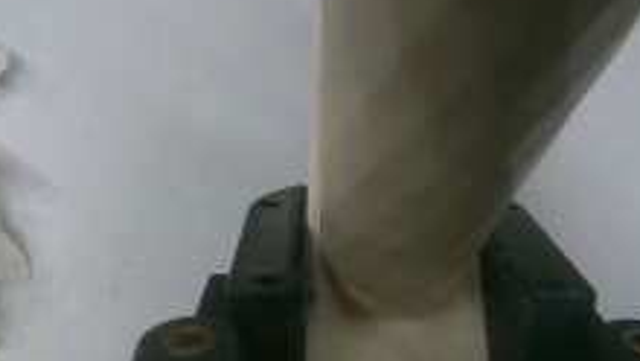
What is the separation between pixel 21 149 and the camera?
0.199 m

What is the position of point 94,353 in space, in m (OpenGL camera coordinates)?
(-0.062, -0.048, -0.172)

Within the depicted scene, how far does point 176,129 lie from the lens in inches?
8.06

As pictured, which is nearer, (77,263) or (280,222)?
(280,222)

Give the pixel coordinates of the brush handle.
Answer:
[461, 48]

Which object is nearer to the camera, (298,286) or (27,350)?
(298,286)

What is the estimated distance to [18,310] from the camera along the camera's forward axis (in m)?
0.176

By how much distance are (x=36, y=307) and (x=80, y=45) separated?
92mm

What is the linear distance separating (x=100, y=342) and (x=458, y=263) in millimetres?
127

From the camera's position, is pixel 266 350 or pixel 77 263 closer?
pixel 266 350

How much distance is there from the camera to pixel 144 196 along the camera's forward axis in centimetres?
19.3

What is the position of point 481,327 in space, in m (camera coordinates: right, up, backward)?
(0.022, -0.020, -0.086)

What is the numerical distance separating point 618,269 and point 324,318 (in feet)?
0.448

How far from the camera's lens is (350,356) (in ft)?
0.279

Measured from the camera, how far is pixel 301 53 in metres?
0.221

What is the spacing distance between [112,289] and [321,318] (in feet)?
0.363

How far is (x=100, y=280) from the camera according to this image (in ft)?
0.594

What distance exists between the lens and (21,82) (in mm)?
210
